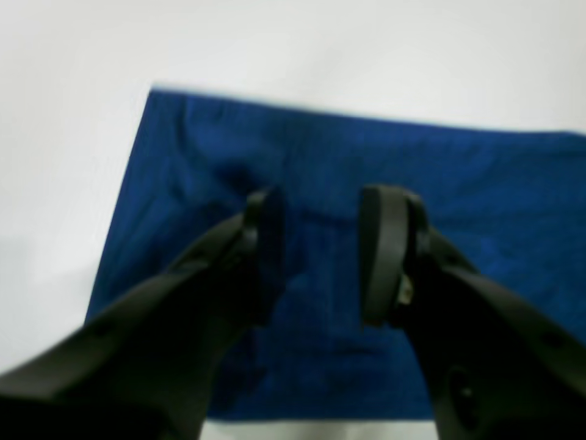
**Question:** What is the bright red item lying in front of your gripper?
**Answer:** It's dark blue, not red.

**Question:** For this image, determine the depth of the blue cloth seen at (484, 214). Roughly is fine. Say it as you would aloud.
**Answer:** twenty-one centimetres

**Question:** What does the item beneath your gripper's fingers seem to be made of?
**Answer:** It seems to be made of soft fabric.

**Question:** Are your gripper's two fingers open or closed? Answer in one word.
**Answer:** Open

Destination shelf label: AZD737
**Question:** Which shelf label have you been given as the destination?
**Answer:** The destination shelf label is AZD737.

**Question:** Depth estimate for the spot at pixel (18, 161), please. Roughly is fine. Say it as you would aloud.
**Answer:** fifteen centimetres

